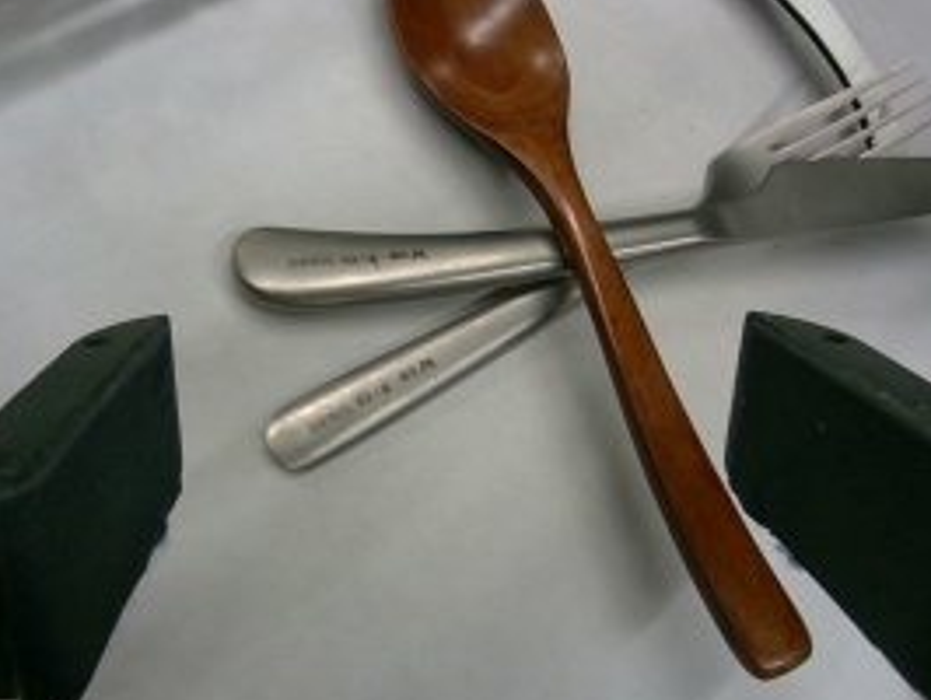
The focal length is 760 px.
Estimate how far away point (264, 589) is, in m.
0.142
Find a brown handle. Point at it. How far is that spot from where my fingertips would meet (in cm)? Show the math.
Where the fingertips would meet: at (459, 355), depth ≈ 11.4 cm
Brown handle: at (757, 621), depth ≈ 14.1 cm
Forward = object depth − fingertip depth = 14.1 − 11.4 = 2.7 cm
Right of the fingertips ≈ 5.8 cm
Down from the fingertips ≈ 5.2 cm
Distance = √(forward² + right² + down²) = √(2.7² + 5.8² + 5.2²) = 8.2 cm
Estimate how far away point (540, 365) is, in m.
0.173
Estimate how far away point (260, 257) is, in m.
0.154
